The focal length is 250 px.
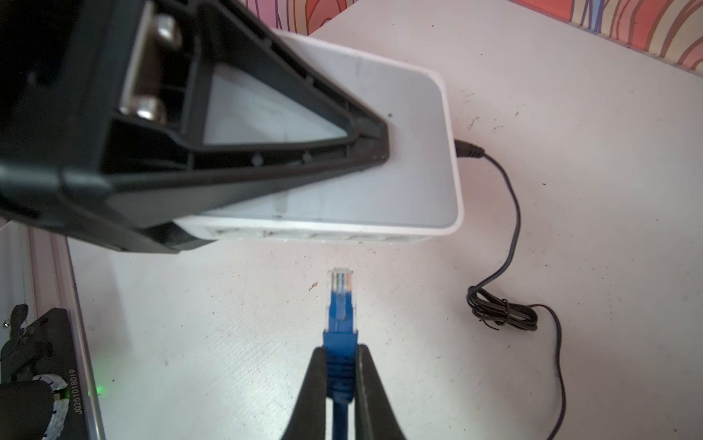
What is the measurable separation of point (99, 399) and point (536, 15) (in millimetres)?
698

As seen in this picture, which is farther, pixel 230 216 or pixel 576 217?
pixel 576 217

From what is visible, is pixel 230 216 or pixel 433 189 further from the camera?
pixel 433 189

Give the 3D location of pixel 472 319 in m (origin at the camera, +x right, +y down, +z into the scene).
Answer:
(0.120, 0.084, 0.219)

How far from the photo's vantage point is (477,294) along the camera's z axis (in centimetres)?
22.5

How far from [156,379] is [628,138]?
21.30 inches

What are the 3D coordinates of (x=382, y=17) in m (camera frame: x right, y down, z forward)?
(0.076, -0.315, 0.409)

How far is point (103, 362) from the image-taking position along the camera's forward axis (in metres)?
0.26

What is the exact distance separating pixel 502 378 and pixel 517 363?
0.057 feet

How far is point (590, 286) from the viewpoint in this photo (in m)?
0.21

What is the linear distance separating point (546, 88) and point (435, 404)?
1.167 ft

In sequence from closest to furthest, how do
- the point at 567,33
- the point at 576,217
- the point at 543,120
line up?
the point at 576,217 < the point at 543,120 < the point at 567,33

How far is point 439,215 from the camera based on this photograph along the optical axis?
0.302ft

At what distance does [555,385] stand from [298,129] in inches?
10.31

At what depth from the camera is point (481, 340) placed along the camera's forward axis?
0.696 ft

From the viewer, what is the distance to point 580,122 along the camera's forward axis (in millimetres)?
276

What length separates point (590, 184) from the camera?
9.75 inches

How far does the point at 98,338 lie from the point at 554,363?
0.45m

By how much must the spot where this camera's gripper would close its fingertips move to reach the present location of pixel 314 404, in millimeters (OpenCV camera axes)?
(-5, -4, -29)

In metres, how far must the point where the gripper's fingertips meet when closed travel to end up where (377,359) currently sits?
0.15

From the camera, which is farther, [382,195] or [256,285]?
[256,285]

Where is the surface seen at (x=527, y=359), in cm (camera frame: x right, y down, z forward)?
(15.6, 10.7, 20.2)

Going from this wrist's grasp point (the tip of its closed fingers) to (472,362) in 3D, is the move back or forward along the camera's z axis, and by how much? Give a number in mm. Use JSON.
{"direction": "forward", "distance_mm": 113}

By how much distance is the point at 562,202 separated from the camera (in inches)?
9.67

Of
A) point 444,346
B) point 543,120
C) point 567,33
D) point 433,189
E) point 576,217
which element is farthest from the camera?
point 567,33

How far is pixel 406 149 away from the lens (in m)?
0.10

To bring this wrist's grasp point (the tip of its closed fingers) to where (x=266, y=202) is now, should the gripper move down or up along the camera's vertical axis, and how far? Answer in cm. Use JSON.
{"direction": "up", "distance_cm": 5.5}
